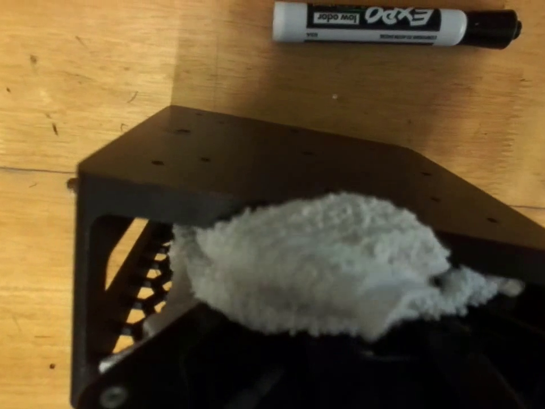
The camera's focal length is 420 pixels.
The scene depth at the spot at (x=184, y=32) is 21.5 centimetres.
As the crow flies, the spot at (x=539, y=72) to the spot at (x=521, y=17) is 3.1 centimetres.
Seen from the camera, the spot at (x=539, y=72) lies at a depth of 23.0 centimetres.
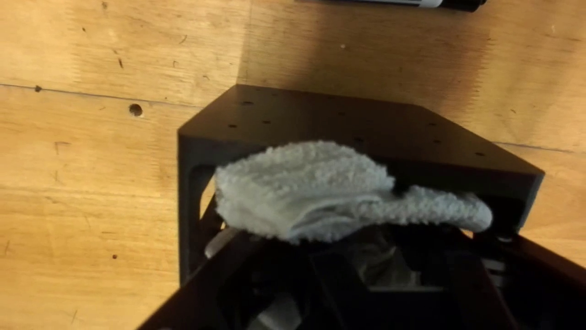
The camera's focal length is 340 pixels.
The scene depth at the spot at (x=288, y=51) is 23.4 centimetres.
As the crow flies, the spot at (x=372, y=105) to the spot at (x=450, y=103) is 7.3 centimetres.
Seen from the camera, the spot at (x=333, y=103) lies at a depth of 20.3 centimetres.
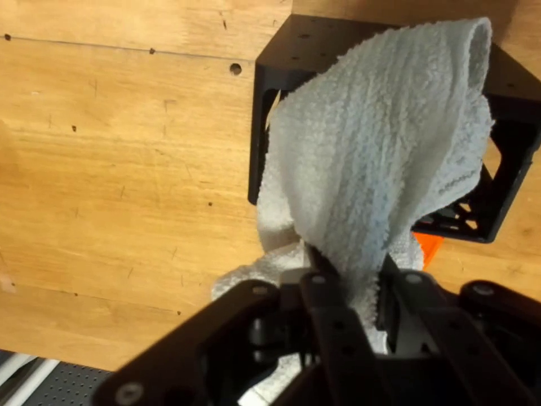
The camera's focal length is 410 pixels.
The scene depth at the spot at (x=459, y=75) is 13.5 centimetres.
As the crow flies, the spot at (x=459, y=75) to the spot at (x=59, y=353) is 64.1 centimetres.
Seen from the camera, the spot at (x=59, y=353) lies at a depth of 59.4 centimetres.
